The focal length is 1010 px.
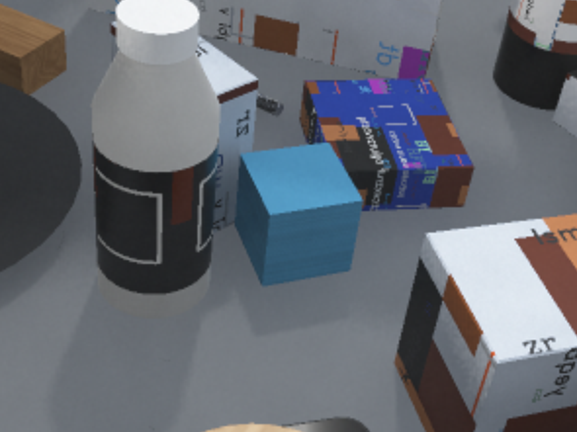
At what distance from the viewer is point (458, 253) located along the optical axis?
1.251 ft

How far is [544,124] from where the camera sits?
23.28 inches

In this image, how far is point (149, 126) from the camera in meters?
0.383

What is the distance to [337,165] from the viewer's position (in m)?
0.470

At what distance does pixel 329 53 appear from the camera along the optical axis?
0.612 m

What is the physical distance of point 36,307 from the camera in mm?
446
